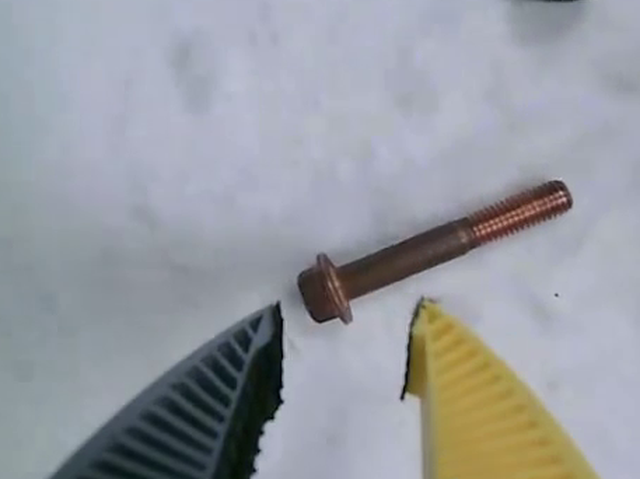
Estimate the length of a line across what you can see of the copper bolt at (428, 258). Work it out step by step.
Real span ≈ 6.9 cm
Edges: (303, 298), (551, 219)
Span in the image = √((551 − 303)² + (298 − 219)²) = 260 px
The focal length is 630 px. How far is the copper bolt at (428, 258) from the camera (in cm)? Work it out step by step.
Depth = focal length × real span / span in the image = 630 × 6.9 / 260 = 16.7 cm
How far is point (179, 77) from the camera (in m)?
0.177
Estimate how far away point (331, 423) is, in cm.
18.4
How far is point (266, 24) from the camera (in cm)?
17.2
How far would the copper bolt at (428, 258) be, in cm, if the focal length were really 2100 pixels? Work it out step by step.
Depth = focal length × real span / span in the image = 2100 × 6.9 / 260 = 55.7 cm
